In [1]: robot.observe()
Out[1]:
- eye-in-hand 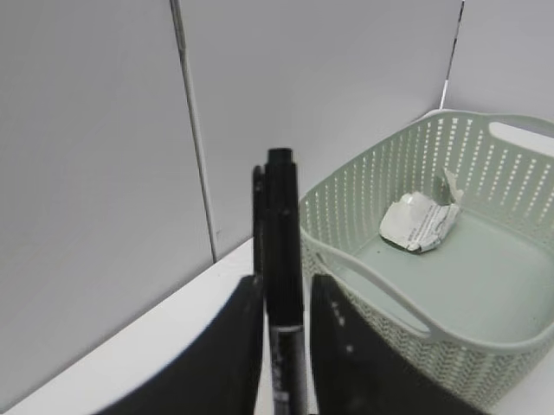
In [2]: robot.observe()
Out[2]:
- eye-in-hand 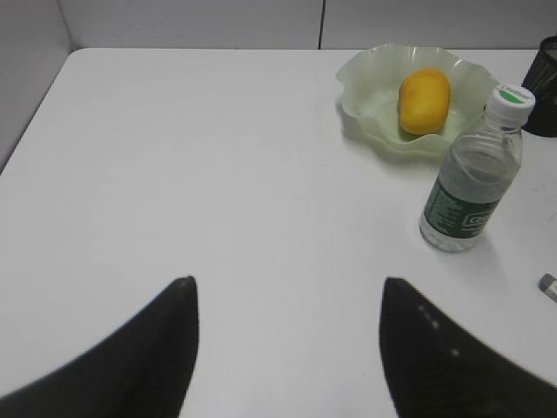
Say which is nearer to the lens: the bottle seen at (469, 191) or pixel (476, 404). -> Pixel (476, 404).
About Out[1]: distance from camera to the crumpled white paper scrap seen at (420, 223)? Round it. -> 35 cm.
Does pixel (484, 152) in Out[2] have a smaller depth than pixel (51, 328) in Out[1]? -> No.
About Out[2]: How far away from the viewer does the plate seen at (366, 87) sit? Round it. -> 59 cm.
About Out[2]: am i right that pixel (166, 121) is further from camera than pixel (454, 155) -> Yes.
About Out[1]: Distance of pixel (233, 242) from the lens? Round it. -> 36 cm.
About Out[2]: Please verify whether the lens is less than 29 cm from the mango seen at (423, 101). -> No.
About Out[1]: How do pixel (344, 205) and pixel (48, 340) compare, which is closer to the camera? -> Pixel (48, 340).
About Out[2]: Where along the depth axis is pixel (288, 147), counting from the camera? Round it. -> 53 cm.
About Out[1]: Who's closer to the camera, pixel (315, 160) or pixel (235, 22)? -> Pixel (235, 22).
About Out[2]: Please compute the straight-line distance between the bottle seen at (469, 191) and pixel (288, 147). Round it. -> 23 cm.
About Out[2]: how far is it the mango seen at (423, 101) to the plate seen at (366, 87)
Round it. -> 9 cm.
